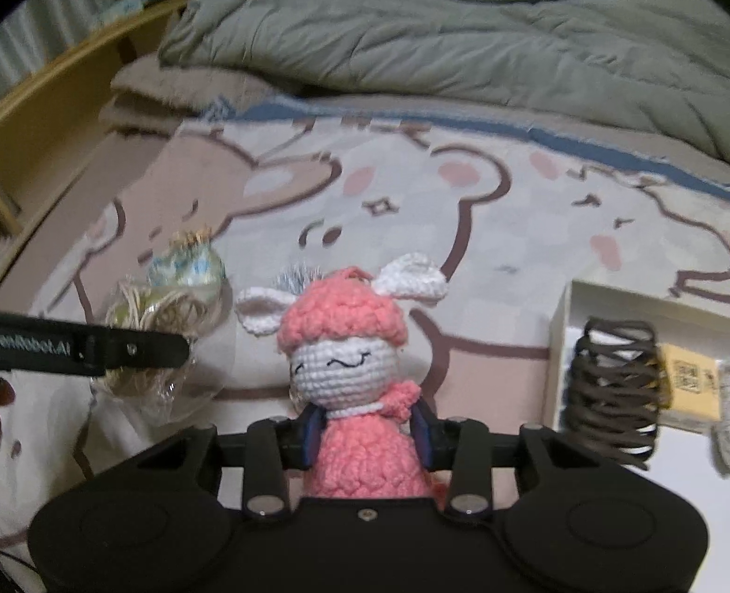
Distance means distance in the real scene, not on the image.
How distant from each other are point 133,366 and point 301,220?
24.0 centimetres

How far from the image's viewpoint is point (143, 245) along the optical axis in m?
0.379

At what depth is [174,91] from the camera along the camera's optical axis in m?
0.528

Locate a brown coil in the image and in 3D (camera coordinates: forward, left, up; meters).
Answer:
(613, 392), at (0.154, -0.140, -0.051)

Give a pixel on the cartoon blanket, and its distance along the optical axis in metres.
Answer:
(480, 219), 0.304 metres

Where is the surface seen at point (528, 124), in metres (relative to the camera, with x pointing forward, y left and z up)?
(0.425, -0.236, 0.256)

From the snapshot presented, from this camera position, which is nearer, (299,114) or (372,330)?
(372,330)

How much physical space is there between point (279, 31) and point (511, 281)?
1.920 ft

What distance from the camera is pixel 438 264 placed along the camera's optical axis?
28.0cm

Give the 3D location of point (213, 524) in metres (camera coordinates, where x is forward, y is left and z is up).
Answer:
(0.045, 0.026, -0.038)

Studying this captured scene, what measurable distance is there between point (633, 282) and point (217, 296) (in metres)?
0.373

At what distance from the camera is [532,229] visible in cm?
28.9

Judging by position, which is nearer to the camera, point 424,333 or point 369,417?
point 369,417

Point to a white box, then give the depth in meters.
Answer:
(562,350), 0.174 meters

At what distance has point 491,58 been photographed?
45.1 cm

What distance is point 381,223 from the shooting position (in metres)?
0.317

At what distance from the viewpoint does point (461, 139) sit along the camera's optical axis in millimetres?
379

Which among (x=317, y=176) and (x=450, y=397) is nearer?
(x=450, y=397)

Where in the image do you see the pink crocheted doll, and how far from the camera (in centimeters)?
(349, 368), 11.1 centimeters

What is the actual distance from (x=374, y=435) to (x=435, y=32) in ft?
2.166

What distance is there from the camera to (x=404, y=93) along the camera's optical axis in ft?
1.761
